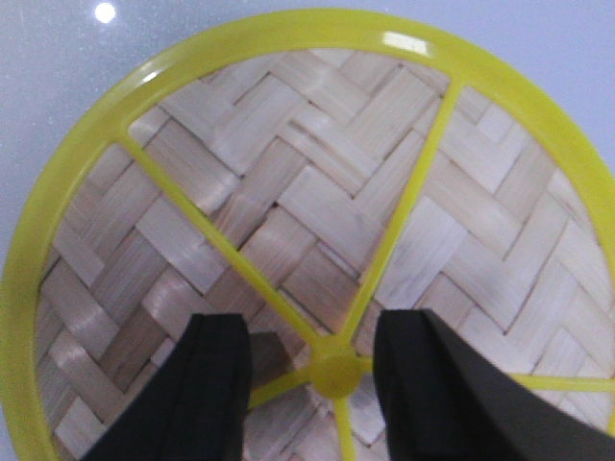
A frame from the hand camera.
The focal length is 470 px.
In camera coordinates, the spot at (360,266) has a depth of 13.8 centimetres.
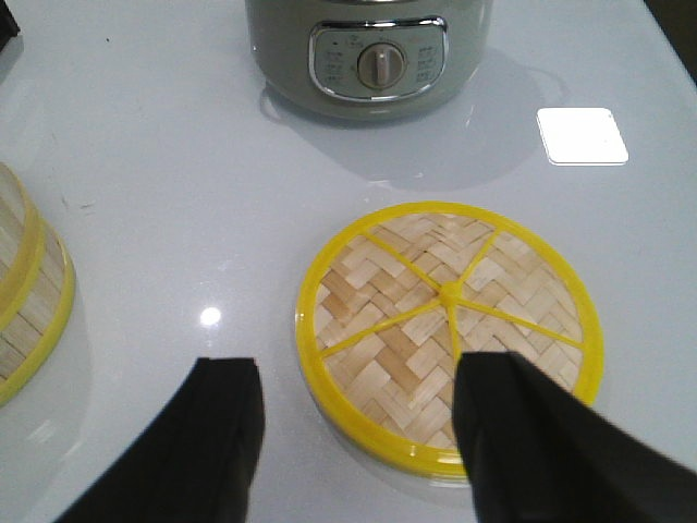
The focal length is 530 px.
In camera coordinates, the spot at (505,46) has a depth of 62.6 centimetres.
